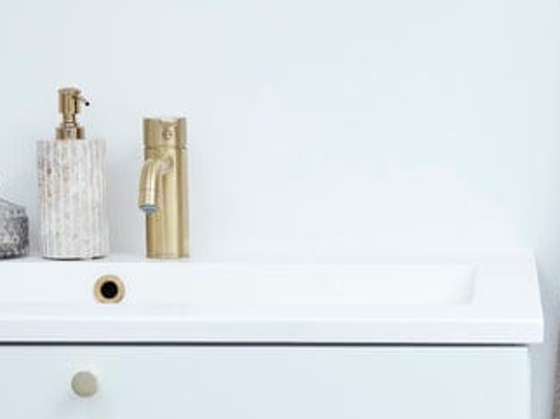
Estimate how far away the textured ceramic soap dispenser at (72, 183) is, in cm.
185.5
